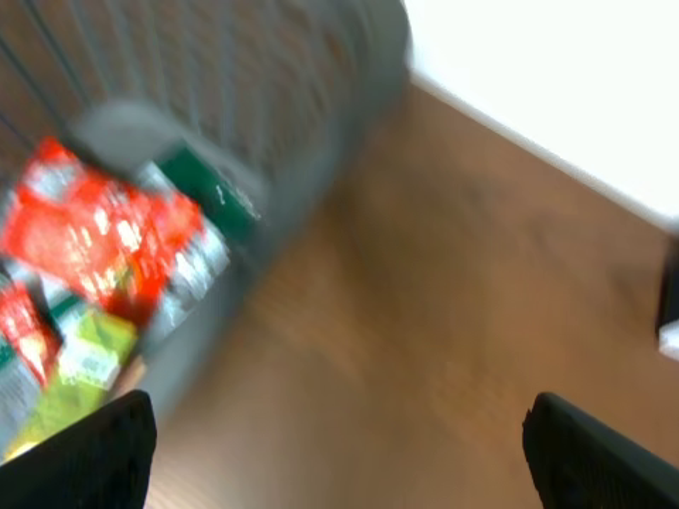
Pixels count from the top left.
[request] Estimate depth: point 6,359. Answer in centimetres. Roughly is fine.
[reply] 36 cm
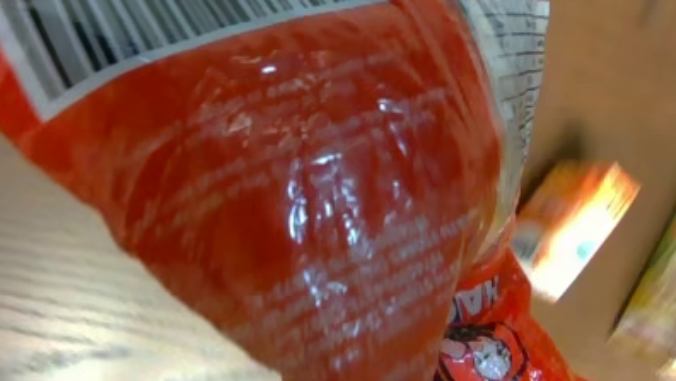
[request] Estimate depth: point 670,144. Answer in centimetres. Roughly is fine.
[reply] 37 cm
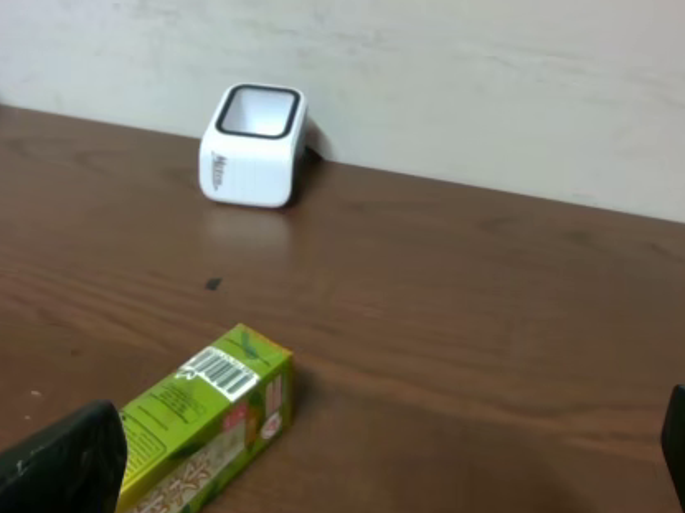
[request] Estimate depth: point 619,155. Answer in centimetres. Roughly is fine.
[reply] 52 cm
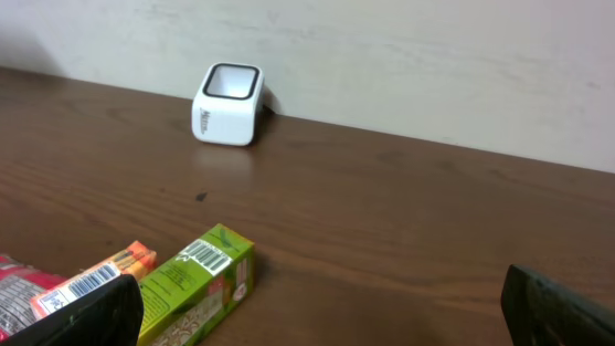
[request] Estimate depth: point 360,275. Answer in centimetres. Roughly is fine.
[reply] 32 cm
